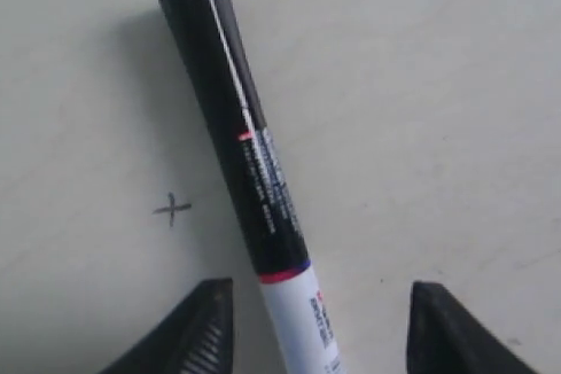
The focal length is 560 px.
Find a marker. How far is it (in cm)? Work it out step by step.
Pixel: (200, 12)
Edges: (245, 241), (298, 223)
Size in the image = √((298 - 245)² + (241 - 223)²) = 56 px
Real size ≈ 1.4 cm
Distance = focal length × real size / size in the image = 560 × 1.4 / 56 = 14.0 cm
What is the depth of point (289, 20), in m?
0.146
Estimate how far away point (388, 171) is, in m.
0.153
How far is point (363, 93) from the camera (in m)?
0.150
